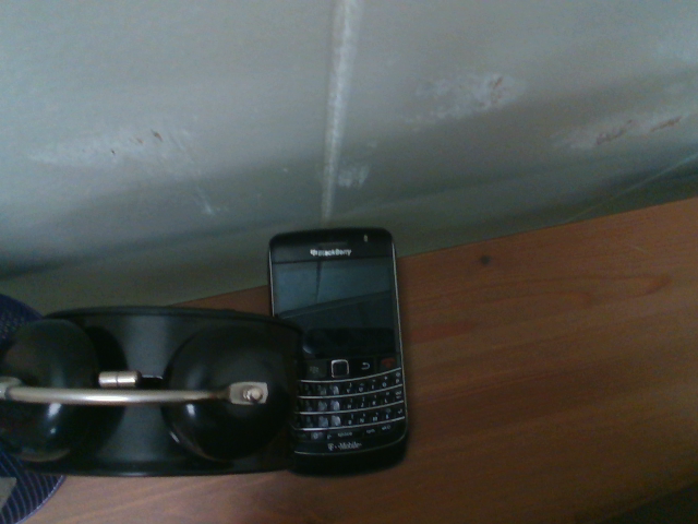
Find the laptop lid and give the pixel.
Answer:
not visible
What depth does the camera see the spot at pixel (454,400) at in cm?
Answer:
about 31.2 cm
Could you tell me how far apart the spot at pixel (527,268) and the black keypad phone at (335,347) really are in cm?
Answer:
about 10.2 cm
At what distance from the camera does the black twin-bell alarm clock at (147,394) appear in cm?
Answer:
about 19.5 cm
